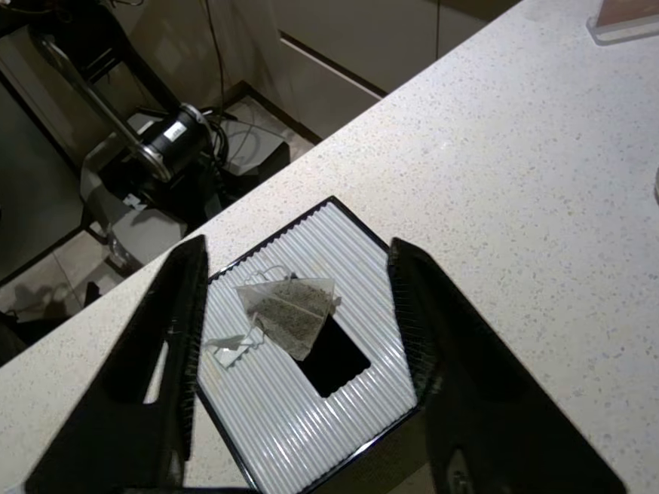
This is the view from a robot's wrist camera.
Planning a pinch grasp on the tea bag at column 288, row 303: how wide is it? Tell me briefly.
=> The tea bag at column 288, row 303 is roughly 4 centimeters across.
What's the camera depth reading for the tea bag at column 288, row 303? Tell me briefly.
=> The tea bag at column 288, row 303 sits 26 centimeters from the camera.
